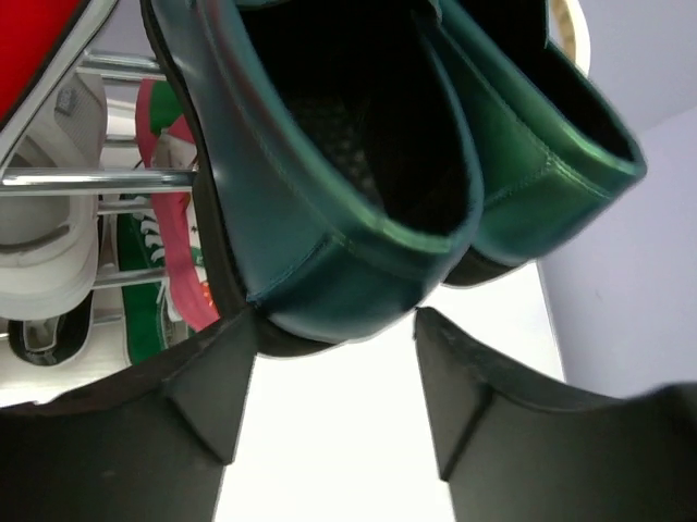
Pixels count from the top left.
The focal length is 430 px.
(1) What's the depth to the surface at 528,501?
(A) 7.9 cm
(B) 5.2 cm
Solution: A
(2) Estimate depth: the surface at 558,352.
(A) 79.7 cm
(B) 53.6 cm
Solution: A
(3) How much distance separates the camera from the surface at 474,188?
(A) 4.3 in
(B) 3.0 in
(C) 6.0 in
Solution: C
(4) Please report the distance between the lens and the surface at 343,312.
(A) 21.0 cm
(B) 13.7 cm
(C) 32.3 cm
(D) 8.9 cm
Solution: B
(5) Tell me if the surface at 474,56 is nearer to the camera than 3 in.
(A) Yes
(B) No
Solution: B
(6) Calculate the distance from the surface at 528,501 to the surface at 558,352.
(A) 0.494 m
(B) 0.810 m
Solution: B
